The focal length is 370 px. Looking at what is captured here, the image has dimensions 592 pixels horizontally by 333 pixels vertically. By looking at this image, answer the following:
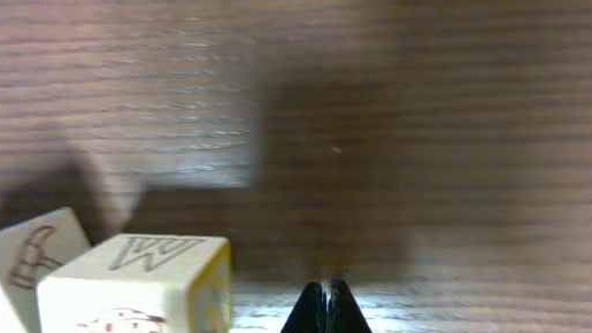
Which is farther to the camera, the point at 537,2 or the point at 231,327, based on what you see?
the point at 231,327

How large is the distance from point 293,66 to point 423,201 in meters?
0.048

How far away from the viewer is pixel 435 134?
0.306 feet

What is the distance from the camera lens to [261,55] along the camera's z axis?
9.5 cm

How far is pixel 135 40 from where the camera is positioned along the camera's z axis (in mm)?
98

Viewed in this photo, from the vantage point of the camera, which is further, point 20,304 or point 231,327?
point 231,327

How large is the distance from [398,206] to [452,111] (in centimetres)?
2.8

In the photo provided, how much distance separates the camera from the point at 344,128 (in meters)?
0.095

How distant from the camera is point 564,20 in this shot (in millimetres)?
86

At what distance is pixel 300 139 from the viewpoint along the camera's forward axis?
97 millimetres

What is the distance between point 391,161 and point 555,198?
0.044 metres

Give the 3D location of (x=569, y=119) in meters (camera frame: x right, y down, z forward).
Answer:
(0.069, -0.012, 0.089)

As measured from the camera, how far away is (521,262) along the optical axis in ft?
0.313

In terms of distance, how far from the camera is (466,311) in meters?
0.099

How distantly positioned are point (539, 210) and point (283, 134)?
7.0 cm

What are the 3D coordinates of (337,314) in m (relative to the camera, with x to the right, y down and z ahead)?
(0.008, 0.029, 0.073)
